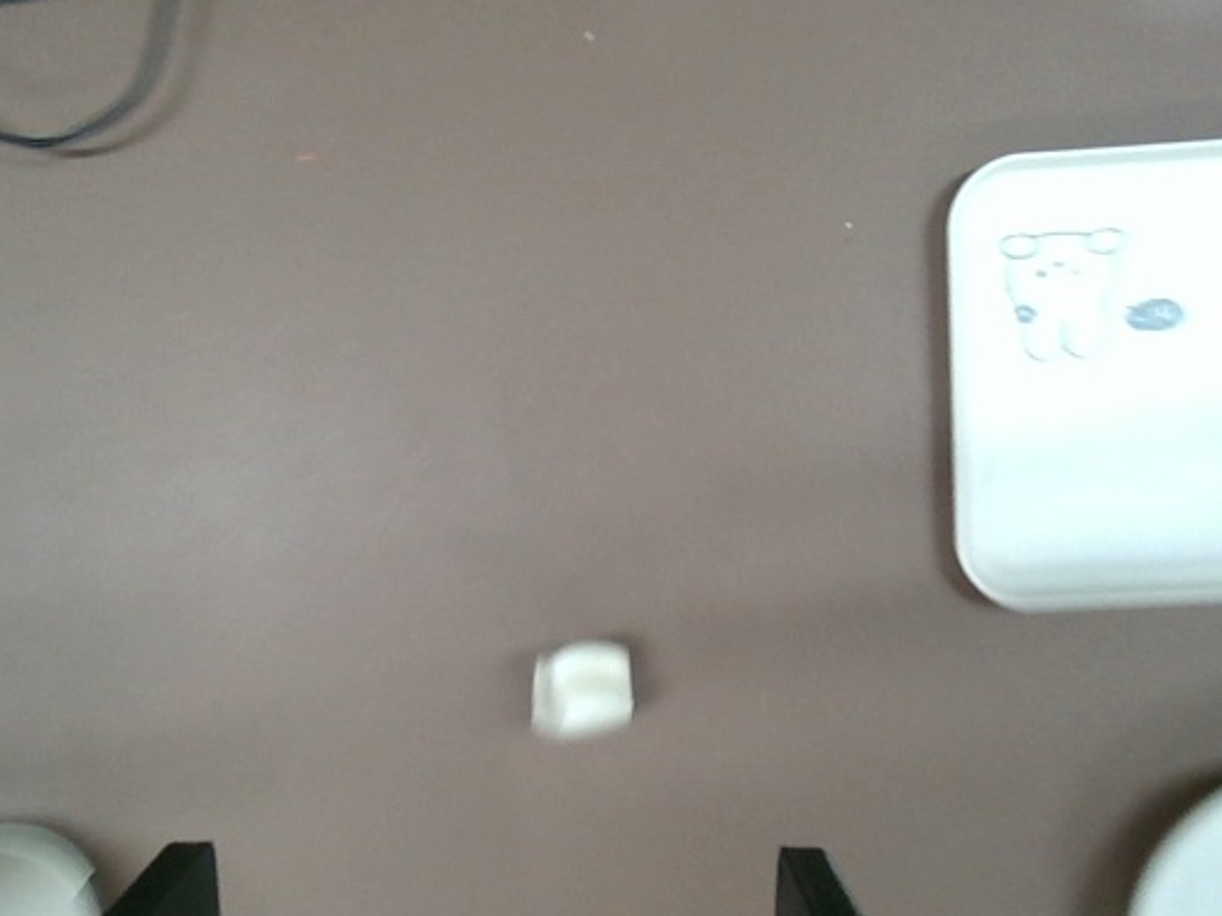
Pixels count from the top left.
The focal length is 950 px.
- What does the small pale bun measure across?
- 5.2 centimeters.
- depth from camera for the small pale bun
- 48.0 centimeters.
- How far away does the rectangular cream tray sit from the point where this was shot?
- 47.1 centimeters.
